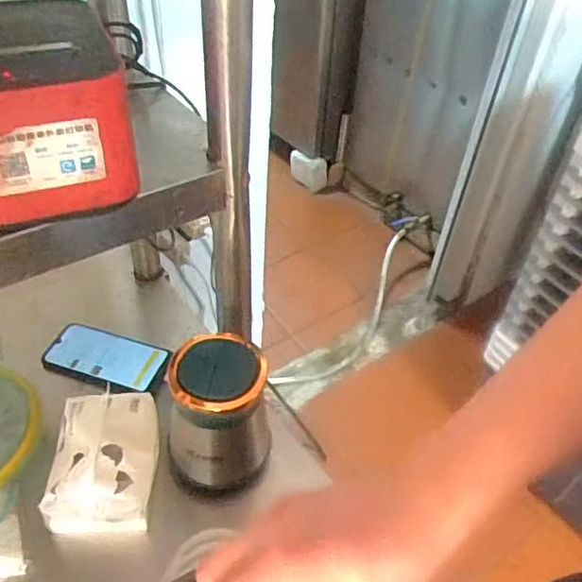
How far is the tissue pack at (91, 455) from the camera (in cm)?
55.9
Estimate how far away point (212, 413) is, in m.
0.520
